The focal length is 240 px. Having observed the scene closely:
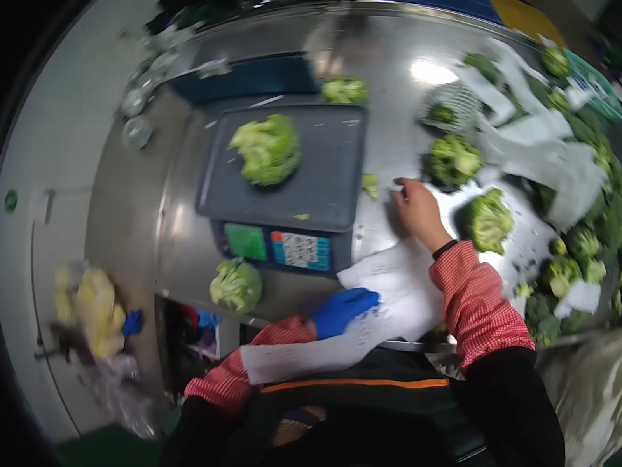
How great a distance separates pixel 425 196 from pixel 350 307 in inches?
8.82

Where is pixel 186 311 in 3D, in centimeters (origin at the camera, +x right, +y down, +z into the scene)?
(-66.0, 38.9, 106.7)

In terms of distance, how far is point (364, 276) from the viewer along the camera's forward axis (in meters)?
0.428

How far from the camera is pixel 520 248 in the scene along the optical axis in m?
0.398

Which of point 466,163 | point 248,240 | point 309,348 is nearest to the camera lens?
point 309,348

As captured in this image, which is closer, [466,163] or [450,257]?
[450,257]

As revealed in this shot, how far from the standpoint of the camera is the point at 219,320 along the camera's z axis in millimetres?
1005

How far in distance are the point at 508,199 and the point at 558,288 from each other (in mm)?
246

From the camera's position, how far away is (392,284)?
0.413 m

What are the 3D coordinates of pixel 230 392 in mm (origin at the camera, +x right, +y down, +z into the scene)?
(-119, 212, 259)

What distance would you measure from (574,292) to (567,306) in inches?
1.32

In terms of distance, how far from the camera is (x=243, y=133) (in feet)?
1.082

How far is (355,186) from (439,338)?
370mm

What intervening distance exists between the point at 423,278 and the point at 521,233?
0.293 metres

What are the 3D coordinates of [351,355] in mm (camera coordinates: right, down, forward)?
(55, 178, 312)

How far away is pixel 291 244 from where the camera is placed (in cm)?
45.5

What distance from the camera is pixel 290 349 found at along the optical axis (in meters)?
0.280

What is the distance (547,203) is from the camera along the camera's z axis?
1.093 ft

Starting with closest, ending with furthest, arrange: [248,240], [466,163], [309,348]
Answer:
[309,348], [466,163], [248,240]

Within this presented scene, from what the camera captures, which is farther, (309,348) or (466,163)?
(466,163)

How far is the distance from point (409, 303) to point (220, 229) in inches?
16.05

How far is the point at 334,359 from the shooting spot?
301 millimetres

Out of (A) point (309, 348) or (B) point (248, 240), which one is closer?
(A) point (309, 348)
